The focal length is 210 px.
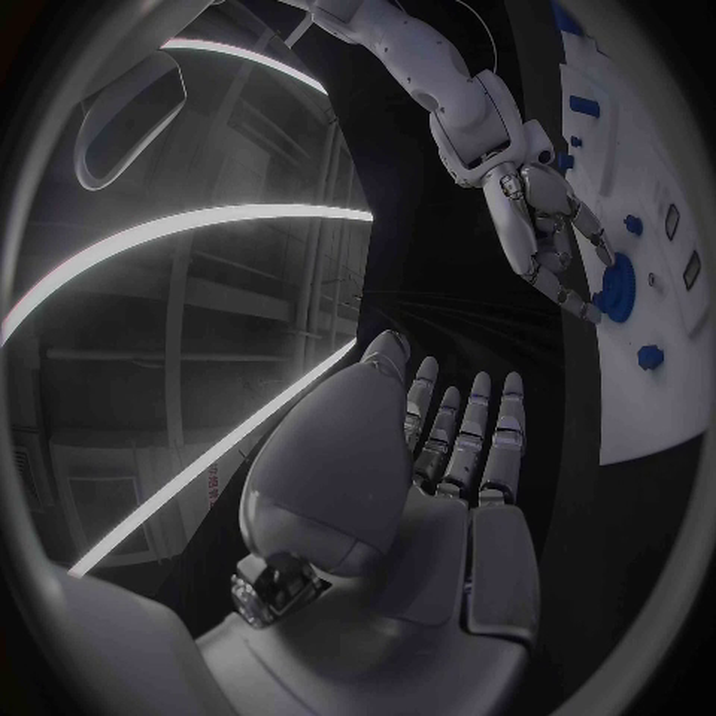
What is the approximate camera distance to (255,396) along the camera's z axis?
87.50 inches

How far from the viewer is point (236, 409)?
6.904ft

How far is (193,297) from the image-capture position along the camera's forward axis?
148.4cm

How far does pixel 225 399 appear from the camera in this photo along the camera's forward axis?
2.00m
